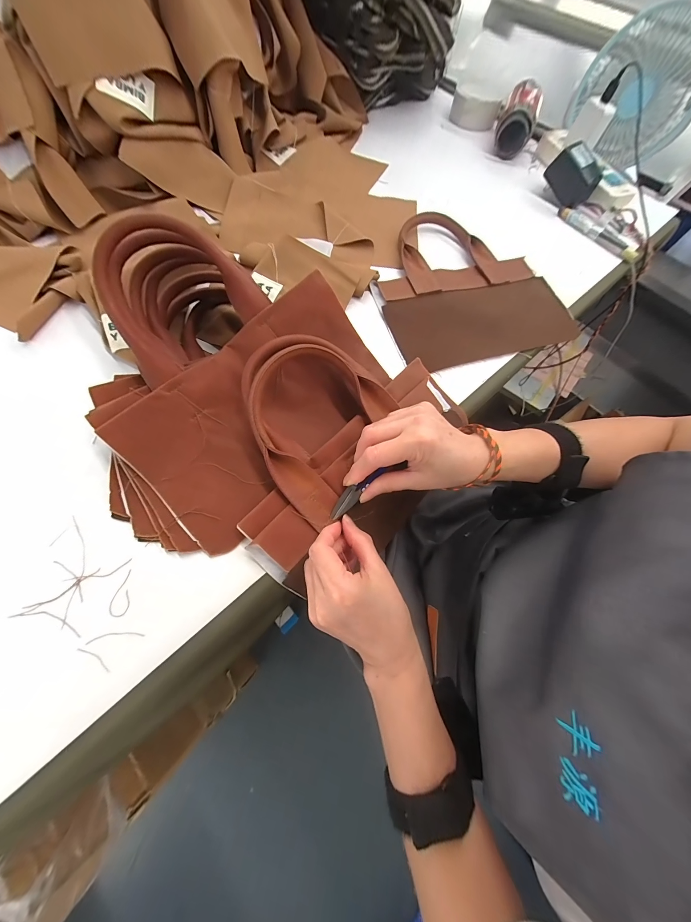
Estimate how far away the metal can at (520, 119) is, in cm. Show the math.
Opposite edges: (530, 78), (503, 160)
True size ≈ 15.3 cm
Apparent size = √((530 − 503)² + (160 − 78)²) = 86 px
Focal length ≈ 290 px
Depth = focal length × true size / apparent size = 290 × 15.3 / 86 = 51.6 cm
